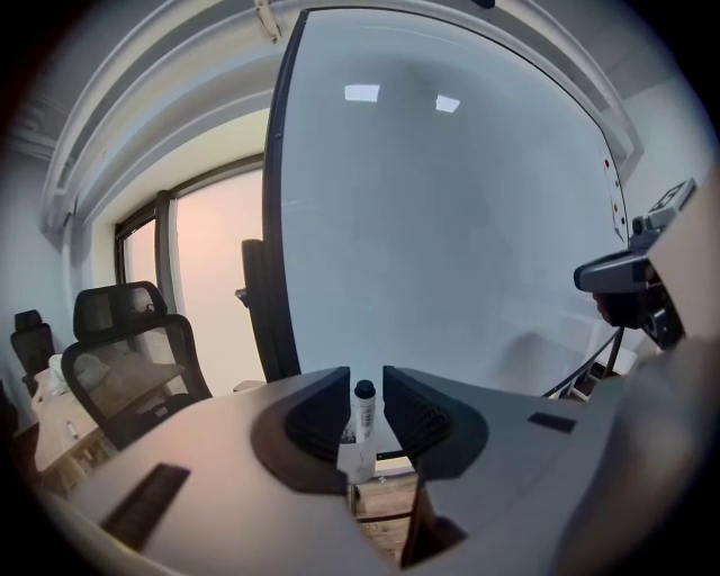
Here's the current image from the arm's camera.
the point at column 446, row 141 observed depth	14.6 cm
